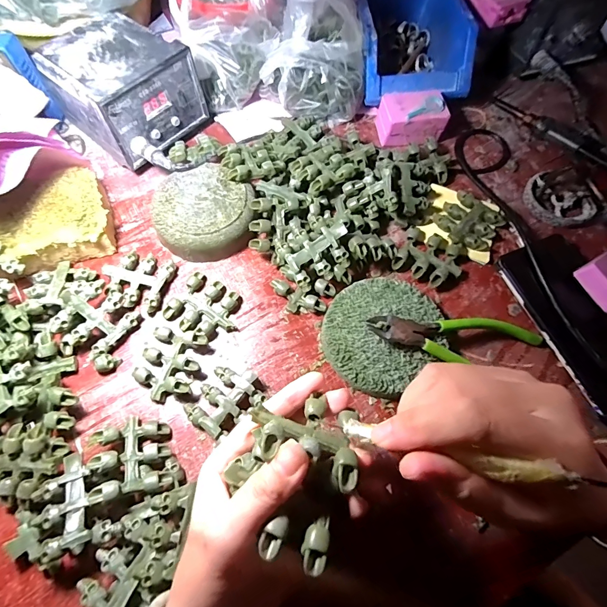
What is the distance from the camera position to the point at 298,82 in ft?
1.32

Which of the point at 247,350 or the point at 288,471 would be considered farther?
the point at 247,350

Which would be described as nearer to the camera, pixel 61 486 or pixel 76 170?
pixel 61 486

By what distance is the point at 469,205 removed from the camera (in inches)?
15.47

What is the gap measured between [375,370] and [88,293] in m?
0.26

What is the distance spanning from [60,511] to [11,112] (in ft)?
1.24

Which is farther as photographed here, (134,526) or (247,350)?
(247,350)

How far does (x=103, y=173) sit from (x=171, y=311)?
20.5 centimetres

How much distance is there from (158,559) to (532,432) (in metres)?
0.24

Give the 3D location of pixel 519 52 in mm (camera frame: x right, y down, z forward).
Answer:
(263, -309, 460)

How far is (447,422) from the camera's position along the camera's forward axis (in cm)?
16.3

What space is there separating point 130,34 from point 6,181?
0.685ft

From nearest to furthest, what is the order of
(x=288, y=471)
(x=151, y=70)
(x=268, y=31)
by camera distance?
(x=288, y=471) < (x=151, y=70) < (x=268, y=31)

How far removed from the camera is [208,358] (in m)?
0.33

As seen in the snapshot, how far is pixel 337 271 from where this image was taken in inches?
13.30

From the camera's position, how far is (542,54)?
0.46 meters

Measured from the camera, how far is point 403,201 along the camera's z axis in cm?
36.5

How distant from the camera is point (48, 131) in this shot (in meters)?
0.37

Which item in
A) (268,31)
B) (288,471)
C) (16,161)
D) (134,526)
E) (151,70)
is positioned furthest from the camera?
(268,31)

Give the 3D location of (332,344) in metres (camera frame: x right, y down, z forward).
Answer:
(0.024, 0.035, 0.312)

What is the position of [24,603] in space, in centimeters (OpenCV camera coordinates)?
(-19.5, 20.9, 24.1)

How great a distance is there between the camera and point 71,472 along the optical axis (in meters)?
0.26

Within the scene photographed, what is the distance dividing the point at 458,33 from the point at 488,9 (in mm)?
41
